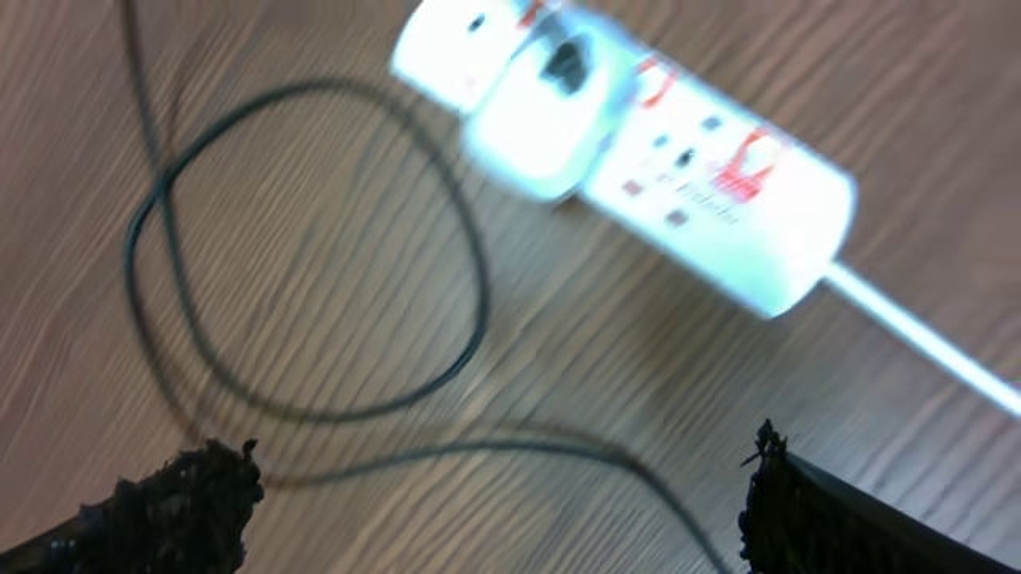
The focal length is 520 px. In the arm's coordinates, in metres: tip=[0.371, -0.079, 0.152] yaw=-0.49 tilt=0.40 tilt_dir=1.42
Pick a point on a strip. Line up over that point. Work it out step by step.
Strip: pixel (701, 168)
Spot straight below the gripper: (554, 339)
Gap right in the picture ≈ 0.062 m
Gap up in the picture ≈ 0.077 m
Picture right, in the arm's axes = (cos(yaw), sin(yaw)) = (cos(-0.49), sin(-0.49)) = (0.882, -0.471)
Picture up, in the arm's axes = (-sin(yaw), cos(yaw)) = (0.471, 0.882)
Move = gap right × picture right + gap up × picture up = 0.062 × (0.882, -0.471) + 0.077 × (0.471, 0.882) = (0.091, 0.039) m
Goal = tip + move = (0.371, -0.079) + (0.091, 0.039) = (0.462, -0.040) m
Length of the move = √(0.091² + 0.039²) = 0.099 m
Lined up to begin with (within 0.02 m)? 0.099 ≥ 0.02, so no
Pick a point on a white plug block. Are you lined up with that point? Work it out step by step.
White plug block: pixel (540, 110)
Spot straight below the gripper: (554, 339)
Gap right in the picture ≈ -0.004 m
Gap up in the picture ≈ 0.097 m
Picture right, in the arm's axes = (cos(yaw), sin(yaw)) = (cos(-0.49), sin(-0.49)) = (0.882, -0.471)
Picture up, in the arm's axes = (-sin(yaw), cos(yaw)) = (0.471, 0.882)
Move = gap right × picture right + gap up × picture up = -0.004 × (0.882, -0.471) + 0.097 × (0.471, 0.882) = (0.042, 0.087) m
Goal = tip + move = (0.371, -0.079) + (0.042, 0.087) = (0.413, 0.008) m
Length of the move = √(0.042² + 0.087²) = 0.097 m
Lined up (within 0.02 m)? 0.097 ≥ 0.02, so no
